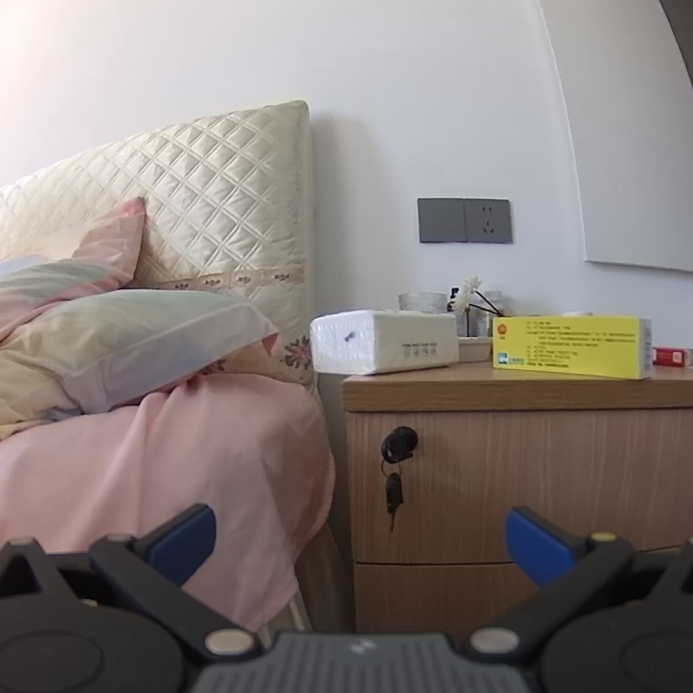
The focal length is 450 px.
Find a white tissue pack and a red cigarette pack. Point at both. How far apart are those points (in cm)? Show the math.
White tissue pack: at (385, 341), depth ~ 39.4 cm
Red cigarette pack: at (674, 357), depth ~ 44.7 cm
Difference across the image ~ 35.2 cm
Depth difference = 44.7 - 39.4 = 5.3 cm
Total distance = sqrt(difference across the image**2 + depth difference**2) = sqrt(35.2**2 + 5.3**2) = 35.6 cm
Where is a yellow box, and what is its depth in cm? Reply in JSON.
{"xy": [571, 353], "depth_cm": 36.7}
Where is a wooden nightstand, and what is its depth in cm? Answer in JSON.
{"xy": [546, 480], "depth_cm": 35.8}
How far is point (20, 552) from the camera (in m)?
0.072
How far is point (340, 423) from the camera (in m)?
0.793
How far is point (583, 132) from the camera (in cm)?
66.7
